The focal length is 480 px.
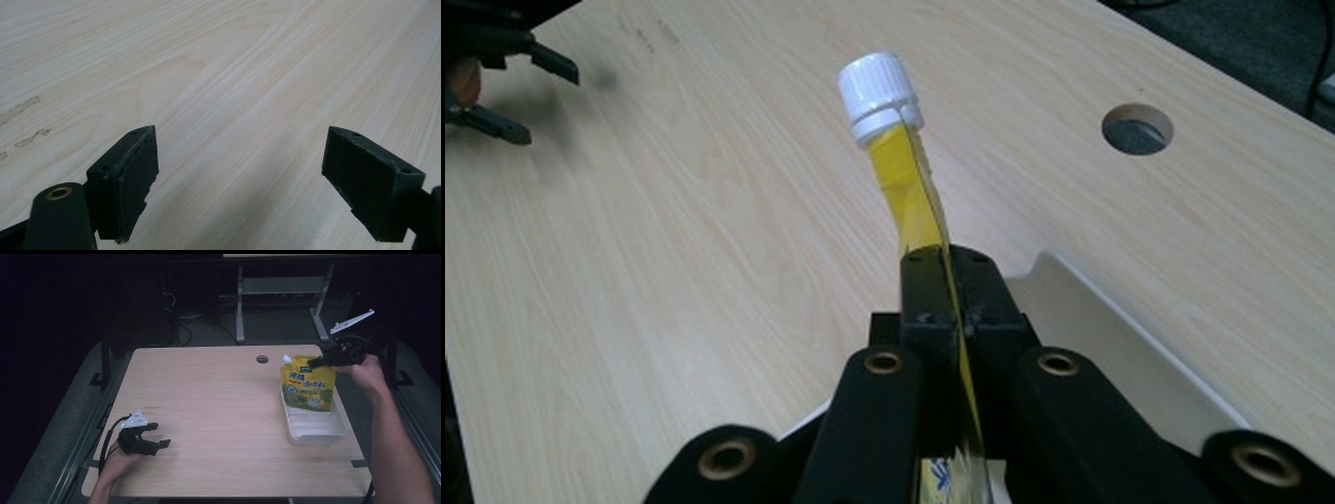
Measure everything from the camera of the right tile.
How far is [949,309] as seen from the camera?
8.7 cm

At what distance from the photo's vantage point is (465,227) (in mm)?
432

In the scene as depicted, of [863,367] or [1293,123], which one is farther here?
[1293,123]

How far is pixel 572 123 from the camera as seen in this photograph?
47.0 centimetres

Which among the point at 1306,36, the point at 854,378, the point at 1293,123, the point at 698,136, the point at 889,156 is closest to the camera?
the point at 854,378

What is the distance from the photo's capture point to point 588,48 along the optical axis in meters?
0.520

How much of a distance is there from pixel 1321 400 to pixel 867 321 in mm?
257

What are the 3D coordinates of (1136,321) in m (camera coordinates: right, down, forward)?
(0.149, 0.042, 0.290)

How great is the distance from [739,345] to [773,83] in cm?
24.3

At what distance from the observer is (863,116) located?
0.438 ft

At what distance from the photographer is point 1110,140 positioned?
35.7 cm

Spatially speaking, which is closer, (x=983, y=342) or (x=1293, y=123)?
(x=983, y=342)

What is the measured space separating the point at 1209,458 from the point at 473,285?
515mm

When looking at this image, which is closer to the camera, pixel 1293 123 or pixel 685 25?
pixel 1293 123

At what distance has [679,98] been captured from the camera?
455 millimetres

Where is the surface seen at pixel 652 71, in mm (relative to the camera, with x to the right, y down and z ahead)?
(-237, -180, 480)

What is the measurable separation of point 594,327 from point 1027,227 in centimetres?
32.4

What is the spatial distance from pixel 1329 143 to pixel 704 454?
422mm

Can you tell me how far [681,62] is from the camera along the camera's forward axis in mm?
479

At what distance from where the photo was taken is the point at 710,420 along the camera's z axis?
0.312 m

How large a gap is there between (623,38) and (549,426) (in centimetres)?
39.9

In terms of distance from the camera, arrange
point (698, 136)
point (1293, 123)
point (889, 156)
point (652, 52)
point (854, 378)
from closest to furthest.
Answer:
point (854, 378)
point (889, 156)
point (1293, 123)
point (698, 136)
point (652, 52)

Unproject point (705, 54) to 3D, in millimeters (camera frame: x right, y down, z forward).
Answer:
(-183, -196, 477)
